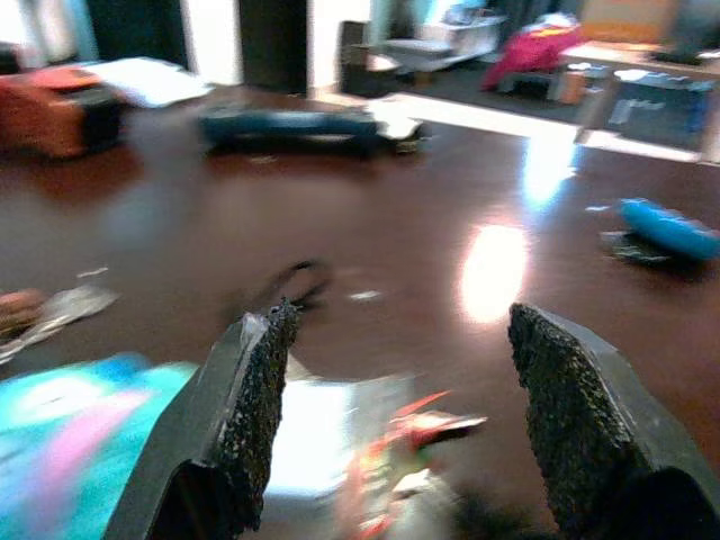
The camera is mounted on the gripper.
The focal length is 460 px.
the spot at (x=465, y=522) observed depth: 171 mm.
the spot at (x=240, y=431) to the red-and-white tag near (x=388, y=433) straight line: 141 mm.
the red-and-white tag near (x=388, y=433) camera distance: 203 mm.
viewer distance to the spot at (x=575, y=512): 78 mm.
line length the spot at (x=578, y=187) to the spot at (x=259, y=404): 485 mm.
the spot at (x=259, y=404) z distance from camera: 86 mm.
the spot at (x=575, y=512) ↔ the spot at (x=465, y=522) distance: 108 mm.
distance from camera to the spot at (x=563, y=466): 84 mm.
